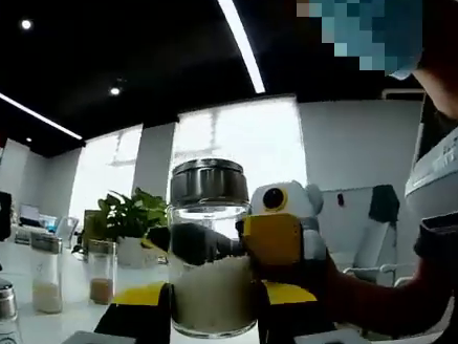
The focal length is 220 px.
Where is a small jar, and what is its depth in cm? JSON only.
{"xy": [210, 266], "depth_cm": 9.4}
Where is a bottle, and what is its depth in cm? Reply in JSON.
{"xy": [46, 245], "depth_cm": 24.4}
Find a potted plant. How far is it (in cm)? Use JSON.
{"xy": [123, 218], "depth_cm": 95.4}
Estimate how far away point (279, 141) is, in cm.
255.8
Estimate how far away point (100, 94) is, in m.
2.971
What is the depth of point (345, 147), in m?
2.146
